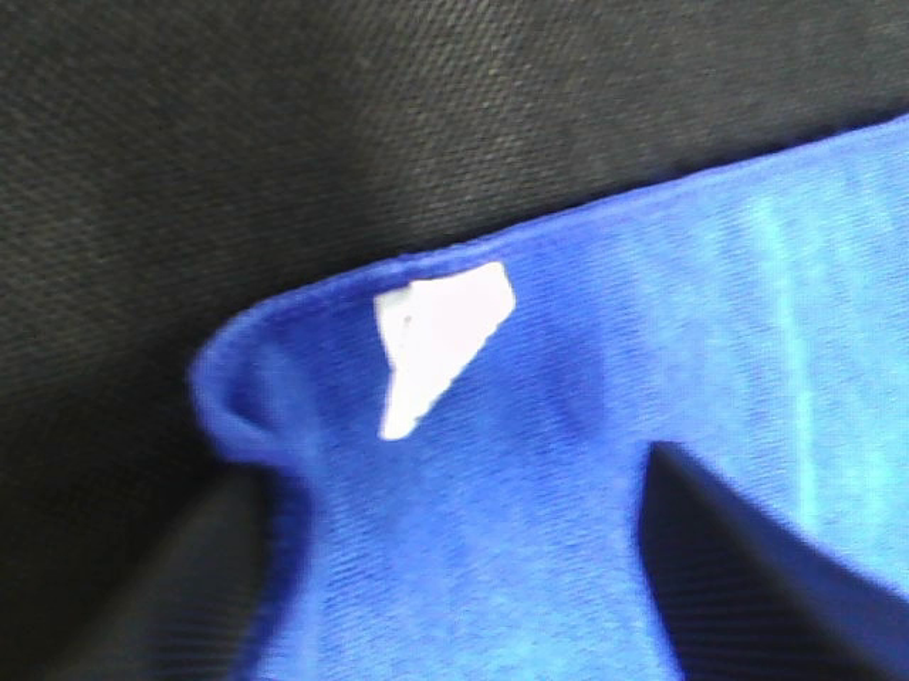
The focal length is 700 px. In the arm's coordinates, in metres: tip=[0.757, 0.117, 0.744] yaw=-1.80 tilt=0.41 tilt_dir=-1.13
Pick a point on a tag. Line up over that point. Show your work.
Tag: at (436, 322)
Where the gripper would land: (433, 474)
Error right in the image ≈ 0.001 m
Error up in the image ≈ 0.028 m
Image right, in the arm's axes = (cos(yaw), sin(yaw)) = (cos(-1.80), sin(-1.80)) = (-0.227, -0.974)
Image up, in the arm's axes = (-sin(yaw), cos(yaw)) = (0.974, -0.227)
Move = error right · image right + error up · image up = 0.001 · (-0.227, -0.974) + 0.028 · (0.974, -0.227) = (0.027, -0.007) m
Goal = tip + move = (0.757, 0.117) + (0.027, -0.007) = (0.784, 0.110) m
Distance to move = √(0.027² + (-0.007)²) = 0.028 m
Lined up already (within 0.02 m)? 0.028 ≥ 0.02, so no
